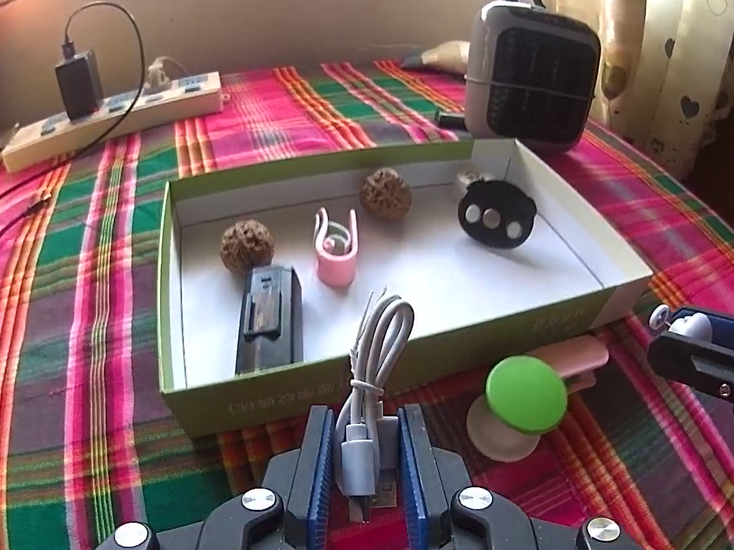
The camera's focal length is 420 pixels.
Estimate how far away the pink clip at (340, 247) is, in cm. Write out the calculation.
Actual size: about 2.3 cm
Endpoints: (314, 247), (358, 247)
Size in pixels = 358 - 314 = 44 px
Depth = focal length * actual size / size in pixels = 420 * 2.3 / 44 = 22.0 cm
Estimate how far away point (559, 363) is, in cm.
16.5
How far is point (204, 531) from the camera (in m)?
0.067
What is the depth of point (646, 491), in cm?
14.7
